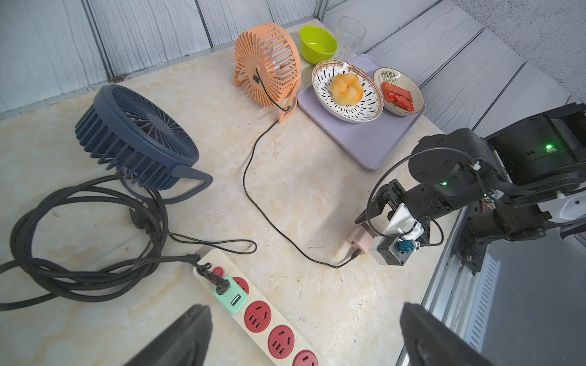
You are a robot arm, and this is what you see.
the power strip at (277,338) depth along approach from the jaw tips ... 10 cm
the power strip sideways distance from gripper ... 3 cm left
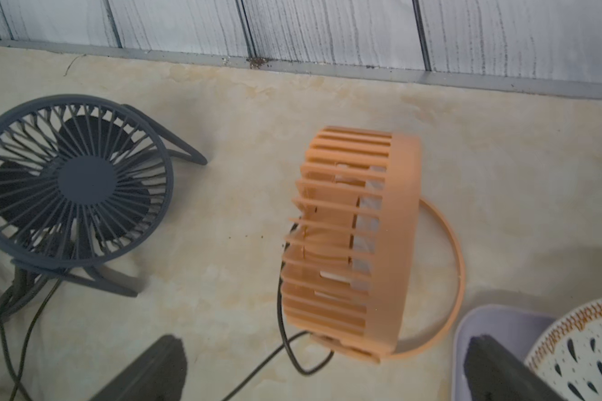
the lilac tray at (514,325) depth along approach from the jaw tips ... 9 cm
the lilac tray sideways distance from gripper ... 14 cm right
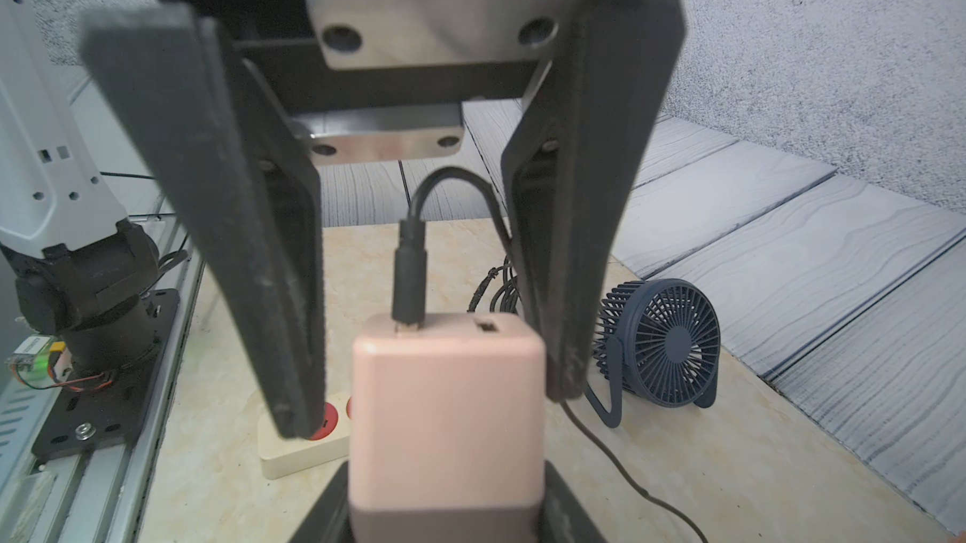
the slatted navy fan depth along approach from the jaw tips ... 24 cm
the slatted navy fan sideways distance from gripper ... 21 cm right
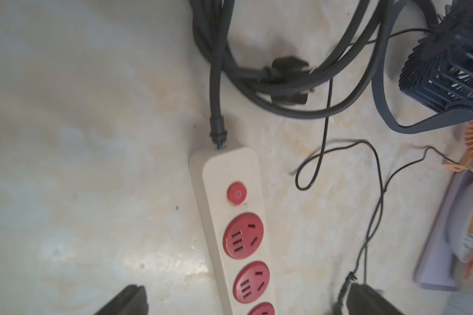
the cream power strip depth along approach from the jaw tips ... 7 cm
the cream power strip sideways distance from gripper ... 1 cm left
